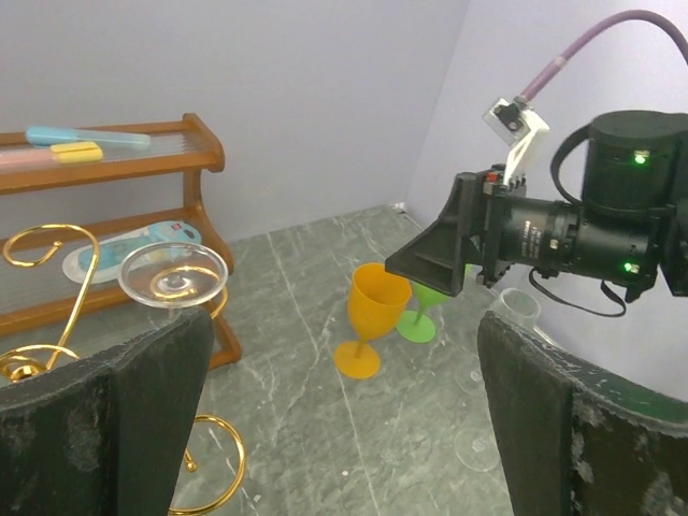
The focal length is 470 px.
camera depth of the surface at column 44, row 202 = 60.2 cm
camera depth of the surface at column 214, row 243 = 62.4 cm
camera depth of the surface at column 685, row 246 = 30.6 cm
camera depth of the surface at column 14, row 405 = 7.3 cm
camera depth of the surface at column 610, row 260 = 33.1 cm
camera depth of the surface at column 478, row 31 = 87.6 cm
